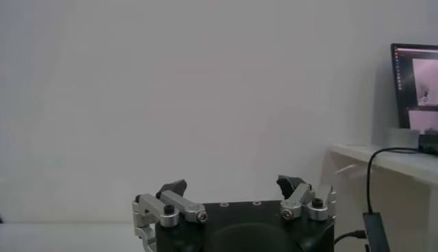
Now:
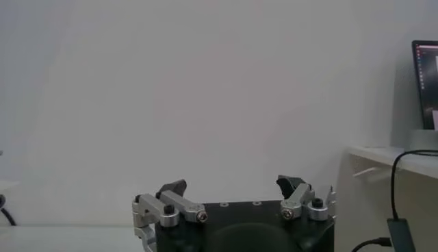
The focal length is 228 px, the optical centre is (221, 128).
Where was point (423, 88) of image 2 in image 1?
[400, 89]
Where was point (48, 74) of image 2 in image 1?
[34, 72]
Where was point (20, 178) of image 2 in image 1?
[5, 176]
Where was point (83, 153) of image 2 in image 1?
[71, 150]
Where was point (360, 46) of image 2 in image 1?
[342, 48]
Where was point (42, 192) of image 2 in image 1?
[29, 189]
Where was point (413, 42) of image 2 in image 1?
[392, 44]
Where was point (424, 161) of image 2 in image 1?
[397, 159]
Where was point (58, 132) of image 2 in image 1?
[45, 130]
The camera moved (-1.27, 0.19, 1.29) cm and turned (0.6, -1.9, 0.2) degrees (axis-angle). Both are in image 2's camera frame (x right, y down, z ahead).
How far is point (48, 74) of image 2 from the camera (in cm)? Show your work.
Same point in image 1: (34, 72)
Lens distortion: small
Without the rotation = (34, 72) rotated by (-0.6, 1.9, -0.2) degrees = (47, 77)
Parallax in y = 77 - 74 = 3 px, too small to triangulate
Depth by eye ≈ 52.7 cm
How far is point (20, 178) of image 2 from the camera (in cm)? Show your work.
Same point in image 1: (5, 176)
Lens distortion: small
Without the rotation = (5, 176) rotated by (-0.6, 1.9, -0.2) degrees = (19, 178)
Parallax in x = 19 - 20 = -1 px, too small to triangulate
Depth by eye ≈ 54.5 cm
